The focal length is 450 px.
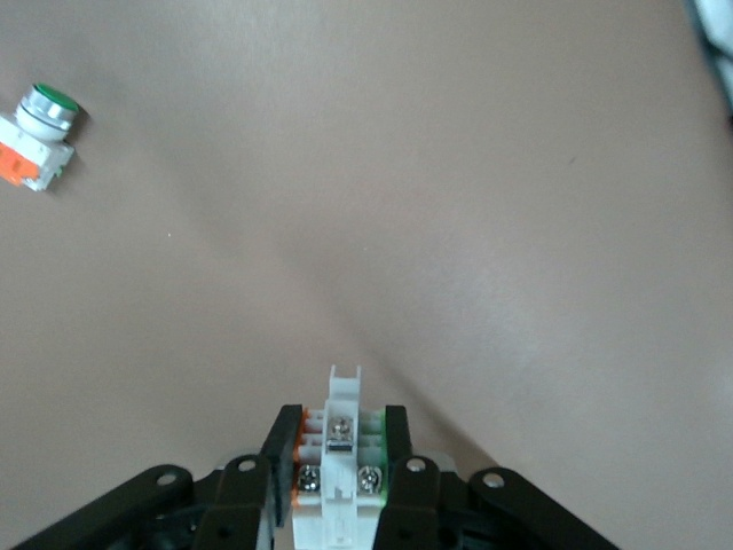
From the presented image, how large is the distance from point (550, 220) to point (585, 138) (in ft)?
0.220

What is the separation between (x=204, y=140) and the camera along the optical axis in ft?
1.030

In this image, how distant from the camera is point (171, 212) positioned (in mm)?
327

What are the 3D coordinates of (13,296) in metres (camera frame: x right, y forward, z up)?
(-0.272, 0.335, -0.013)

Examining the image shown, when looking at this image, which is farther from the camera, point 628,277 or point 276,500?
point 628,277

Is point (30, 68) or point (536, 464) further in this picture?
point (536, 464)

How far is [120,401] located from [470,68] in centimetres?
38.3

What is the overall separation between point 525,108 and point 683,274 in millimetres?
208

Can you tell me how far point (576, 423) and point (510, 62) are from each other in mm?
326

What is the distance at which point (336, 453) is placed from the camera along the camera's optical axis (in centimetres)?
13.1

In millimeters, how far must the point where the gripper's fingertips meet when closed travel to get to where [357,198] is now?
212

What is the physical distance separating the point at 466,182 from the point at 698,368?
0.964ft

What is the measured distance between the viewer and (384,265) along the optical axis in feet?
1.166

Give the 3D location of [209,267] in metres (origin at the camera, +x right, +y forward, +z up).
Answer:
(-0.124, 0.342, 0.009)

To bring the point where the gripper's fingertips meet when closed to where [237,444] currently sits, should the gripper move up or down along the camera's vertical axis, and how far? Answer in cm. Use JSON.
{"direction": "down", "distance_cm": 8.4}

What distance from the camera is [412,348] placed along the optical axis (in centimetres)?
38.1

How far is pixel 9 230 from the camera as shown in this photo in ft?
1.050

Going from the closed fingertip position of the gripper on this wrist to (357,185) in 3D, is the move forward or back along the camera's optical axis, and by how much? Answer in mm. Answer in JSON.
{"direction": "forward", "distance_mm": 169}

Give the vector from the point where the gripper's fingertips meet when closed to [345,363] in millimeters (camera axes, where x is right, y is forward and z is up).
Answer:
(-11, 215, -9)

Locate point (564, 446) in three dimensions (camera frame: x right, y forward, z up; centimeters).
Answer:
(18.8, 42.9, -16.2)

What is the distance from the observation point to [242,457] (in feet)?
0.393

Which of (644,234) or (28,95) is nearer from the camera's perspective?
(28,95)

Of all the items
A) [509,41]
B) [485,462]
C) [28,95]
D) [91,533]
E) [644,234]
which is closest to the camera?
[91,533]

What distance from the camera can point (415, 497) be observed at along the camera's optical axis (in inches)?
4.00

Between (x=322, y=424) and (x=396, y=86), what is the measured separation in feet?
0.831

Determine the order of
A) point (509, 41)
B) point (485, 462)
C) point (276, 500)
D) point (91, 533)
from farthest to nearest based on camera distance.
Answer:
point (485, 462) > point (509, 41) > point (276, 500) > point (91, 533)

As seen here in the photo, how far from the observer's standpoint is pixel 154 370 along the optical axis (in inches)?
14.35
